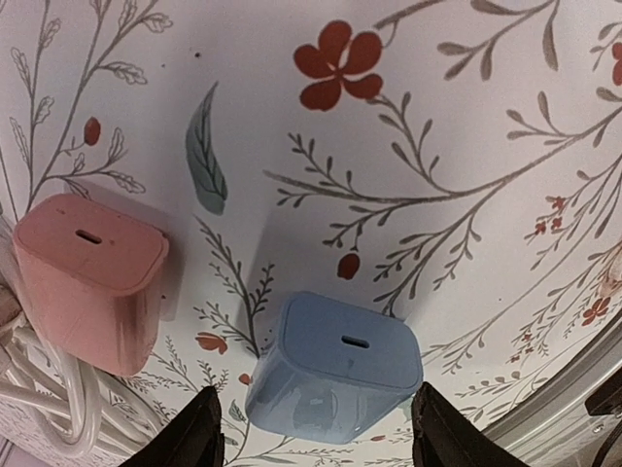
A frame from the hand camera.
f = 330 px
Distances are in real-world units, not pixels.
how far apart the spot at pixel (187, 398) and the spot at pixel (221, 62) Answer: 14.6cm
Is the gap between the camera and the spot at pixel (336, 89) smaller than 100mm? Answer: yes
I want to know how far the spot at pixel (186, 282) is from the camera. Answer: 9.6cm
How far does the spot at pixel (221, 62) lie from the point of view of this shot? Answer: 6.2cm
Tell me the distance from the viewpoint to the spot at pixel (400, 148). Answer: 7.0cm
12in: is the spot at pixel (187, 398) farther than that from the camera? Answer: no
